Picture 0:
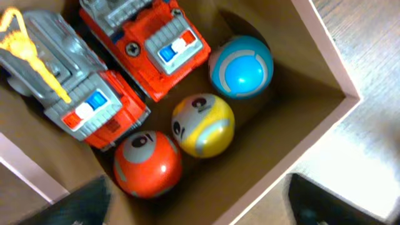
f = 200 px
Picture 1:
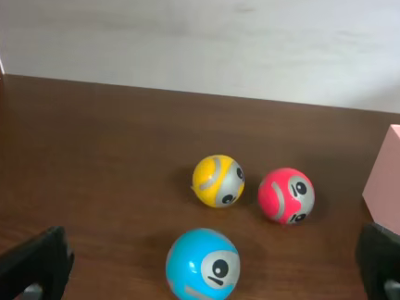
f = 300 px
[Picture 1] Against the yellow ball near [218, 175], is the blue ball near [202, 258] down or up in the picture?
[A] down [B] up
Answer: [A] down
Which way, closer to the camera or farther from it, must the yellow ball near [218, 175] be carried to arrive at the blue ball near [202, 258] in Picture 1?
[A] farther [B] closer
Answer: [B] closer
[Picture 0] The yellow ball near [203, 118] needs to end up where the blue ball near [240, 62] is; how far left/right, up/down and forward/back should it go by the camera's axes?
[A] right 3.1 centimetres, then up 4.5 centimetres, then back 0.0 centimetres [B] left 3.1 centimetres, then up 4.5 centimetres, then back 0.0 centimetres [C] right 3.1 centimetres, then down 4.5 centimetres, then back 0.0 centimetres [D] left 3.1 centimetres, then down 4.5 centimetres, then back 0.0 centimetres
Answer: [A] right 3.1 centimetres, then up 4.5 centimetres, then back 0.0 centimetres
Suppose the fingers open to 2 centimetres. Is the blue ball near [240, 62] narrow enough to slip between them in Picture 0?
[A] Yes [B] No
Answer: [B] No
